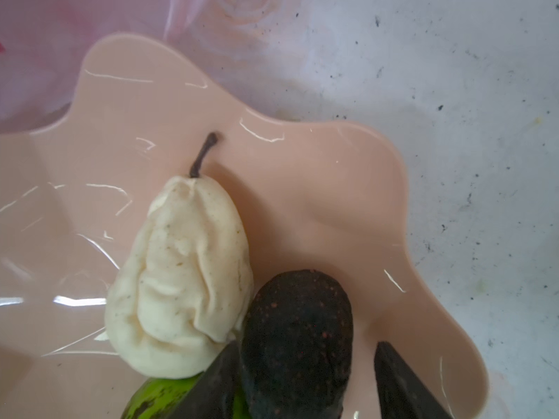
What's the depth to the pink plastic bag located at <36, 37> (millimeters)? 143 millimetres
How far do I shift left or right to line up with the pink plastic bag located at <36, 37> (millimeters)? left by 167 millimetres
wrist view, how much up or down to line the jaws with the pink plastic bag located at <36, 37> (millimeters)? up by 117 millimetres
